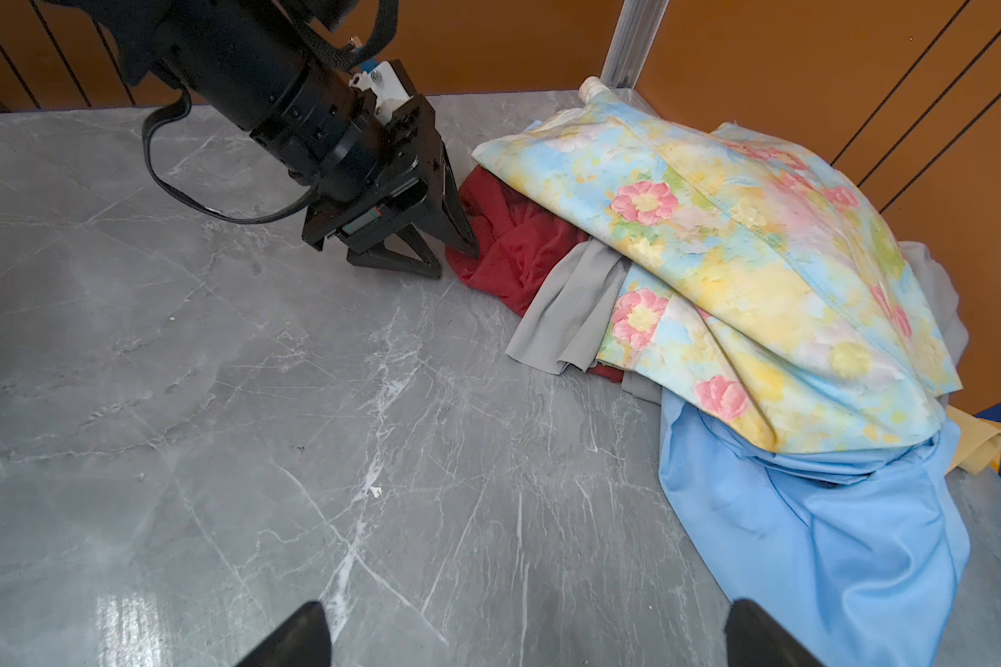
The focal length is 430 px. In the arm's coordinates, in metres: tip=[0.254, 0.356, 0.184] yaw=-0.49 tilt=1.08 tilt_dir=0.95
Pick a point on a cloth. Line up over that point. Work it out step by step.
Cloth: at (832, 537)
Spot straight below the gripper: (451, 662)
Error right in the image ~ 0.248 m
Error up in the image ~ 0.066 m
Image right, in the arm's axes = (cos(yaw), sin(yaw)) = (cos(-0.49), sin(-0.49)) = (0.882, -0.471)
Image up, in the arm's axes = (-sin(yaw), cos(yaw)) = (0.471, 0.882)
Move = error right * image right + error up * image up = 0.248 * (0.882, -0.471) + 0.066 * (0.471, 0.882) = (0.250, -0.059) m
New position = tip + move = (0.254, 0.356) + (0.250, -0.059) = (0.504, 0.297) m
Length of the move = sqrt(0.250**2 + (-0.059)**2) = 0.257 m
Lined up already (within 0.02 m)? 0.257 >= 0.02, so no
